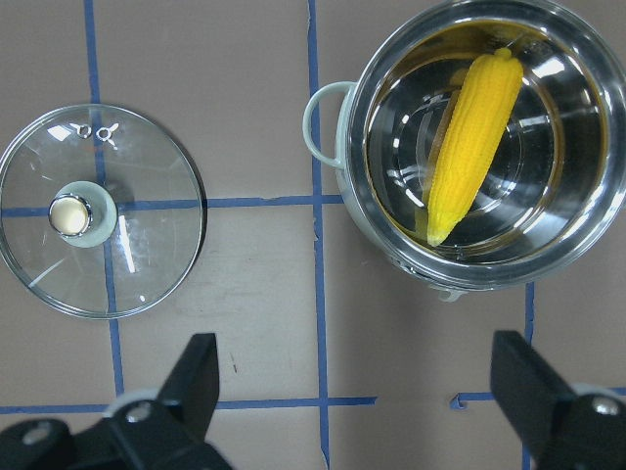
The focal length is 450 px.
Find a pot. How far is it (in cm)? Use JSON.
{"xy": [551, 195], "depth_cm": 42.6}
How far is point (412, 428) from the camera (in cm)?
51.4
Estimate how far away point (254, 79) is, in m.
0.493
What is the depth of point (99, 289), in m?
0.505
